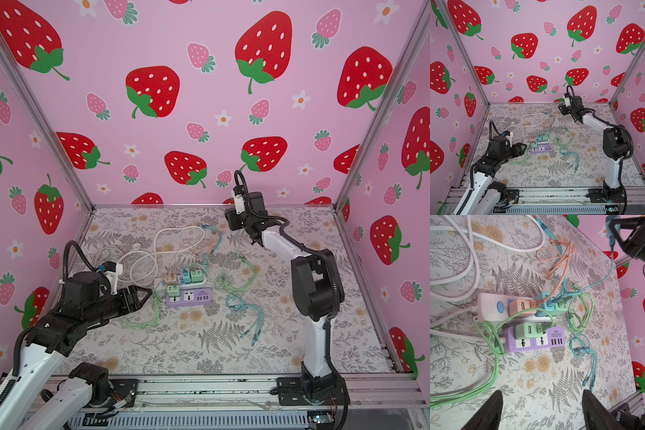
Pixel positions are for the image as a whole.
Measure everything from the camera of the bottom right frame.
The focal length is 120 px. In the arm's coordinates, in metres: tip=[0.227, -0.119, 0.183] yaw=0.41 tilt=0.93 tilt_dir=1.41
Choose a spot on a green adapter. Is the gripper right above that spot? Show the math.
Green adapter: at (525, 331)
Where the gripper would land: (489, 378)
Error right in the image: about 0.036 m
Error up in the image: about 0.074 m
Image right, in the arm's axes = (cos(yaw), sin(yaw)) = (cos(0.41), sin(0.41)) = (0.917, 0.399)
Image up, in the arm's axes = (-sin(yaw), cos(yaw)) = (-0.399, 0.917)
Move = error right * image right + error up * image up = 0.036 * (0.917, 0.399) + 0.074 * (-0.399, 0.917) = (0.003, 0.082) m
New position = tip + move = (0.227, -0.119) + (0.003, 0.082) = (0.230, -0.037) m
Distance to move = sqrt(0.003^2 + 0.082^2) = 0.082 m
Lined up (within 0.02 m)? 0.082 >= 0.02, so no
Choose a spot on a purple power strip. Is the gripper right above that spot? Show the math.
Purple power strip: at (555, 340)
Where the gripper would land: (489, 378)
Error right in the image: about 0.147 m
Error up in the image: about 0.076 m
Image right, in the arm's axes = (cos(yaw), sin(yaw)) = (cos(0.41), sin(0.41)) = (0.917, 0.399)
Image up, in the arm's axes = (-sin(yaw), cos(yaw)) = (-0.399, 0.917)
Move = error right * image right + error up * image up = 0.147 * (0.917, 0.399) + 0.076 * (-0.399, 0.917) = (0.104, 0.128) m
New position = tip + move = (0.227, -0.119) + (0.104, 0.128) = (0.331, 0.009) m
Distance to move = sqrt(0.104^2 + 0.128^2) = 0.165 m
Lined up (within 0.02 m)? 0.165 >= 0.02, so no
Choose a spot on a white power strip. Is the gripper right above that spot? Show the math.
White power strip: at (488, 304)
Where the gripper would land: (489, 378)
Error right in the image: about -0.019 m
Error up in the image: about 0.123 m
Image right, in the arm's axes = (cos(yaw), sin(yaw)) = (cos(0.41), sin(0.41)) = (0.917, 0.399)
Image up, in the arm's axes = (-sin(yaw), cos(yaw)) = (-0.399, 0.917)
Move = error right * image right + error up * image up = -0.019 * (0.917, 0.399) + 0.123 * (-0.399, 0.917) = (-0.067, 0.105) m
New position = tip + move = (0.227, -0.119) + (-0.067, 0.105) = (0.160, -0.014) m
Distance to move = sqrt((-0.067)^2 + 0.105^2) = 0.125 m
Lined up (within 0.02 m)? 0.125 >= 0.02, so no
